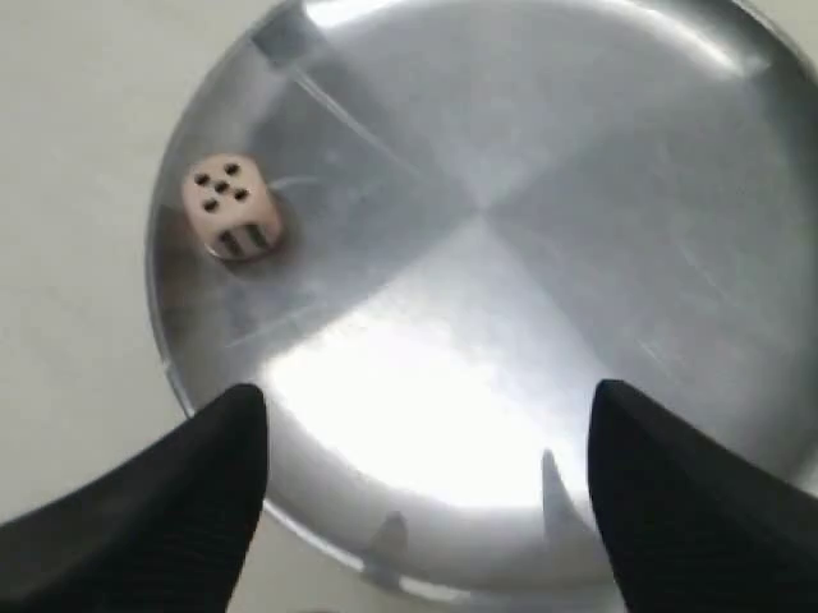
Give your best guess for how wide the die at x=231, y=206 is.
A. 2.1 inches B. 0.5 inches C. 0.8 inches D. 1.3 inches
D
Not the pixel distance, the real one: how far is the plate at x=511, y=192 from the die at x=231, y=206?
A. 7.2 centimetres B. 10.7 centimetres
B
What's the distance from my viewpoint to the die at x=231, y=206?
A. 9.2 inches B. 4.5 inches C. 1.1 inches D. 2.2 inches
A
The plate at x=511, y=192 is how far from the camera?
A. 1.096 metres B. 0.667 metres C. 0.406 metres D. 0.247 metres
D
